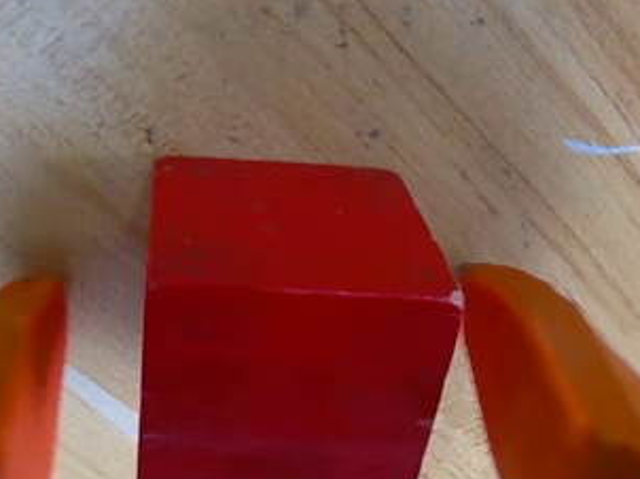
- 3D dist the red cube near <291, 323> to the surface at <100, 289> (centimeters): 5.3
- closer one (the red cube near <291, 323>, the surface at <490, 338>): red cube near <291, 323>
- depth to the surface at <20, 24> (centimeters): 12.1
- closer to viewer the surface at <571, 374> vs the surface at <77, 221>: surface at <571, 374>
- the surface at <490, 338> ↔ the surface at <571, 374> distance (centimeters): 2.3
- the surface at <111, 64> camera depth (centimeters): 12.6
